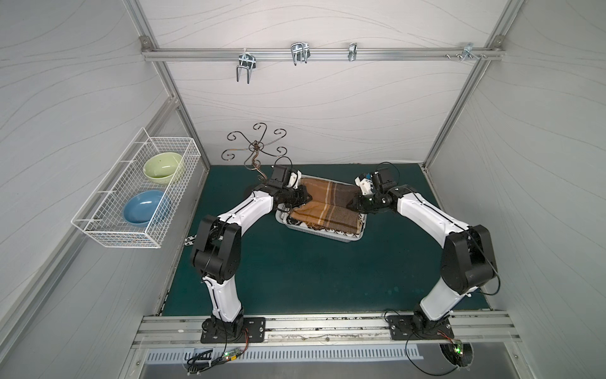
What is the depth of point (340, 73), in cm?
89.4
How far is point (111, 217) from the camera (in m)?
0.620
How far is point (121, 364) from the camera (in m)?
0.695
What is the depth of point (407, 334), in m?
0.738
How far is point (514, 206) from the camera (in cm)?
75.1
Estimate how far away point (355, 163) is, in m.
1.270
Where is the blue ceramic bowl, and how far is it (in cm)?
(147, 208), 67.7 cm
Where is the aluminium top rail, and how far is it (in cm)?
(492, 54), 79.6 cm
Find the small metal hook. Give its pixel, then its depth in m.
(352, 55), 0.788 m
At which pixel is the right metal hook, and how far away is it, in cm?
(469, 52), 77.4 cm
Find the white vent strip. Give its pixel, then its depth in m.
(250, 354), 0.710 m
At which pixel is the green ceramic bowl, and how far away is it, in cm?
(159, 168), 74.9 cm
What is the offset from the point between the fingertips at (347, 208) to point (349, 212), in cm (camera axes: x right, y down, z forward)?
0.1, 1.2, -4.4
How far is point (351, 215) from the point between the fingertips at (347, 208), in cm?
6.0
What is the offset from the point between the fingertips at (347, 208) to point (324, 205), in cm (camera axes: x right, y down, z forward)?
-8.9, -1.2, -2.5
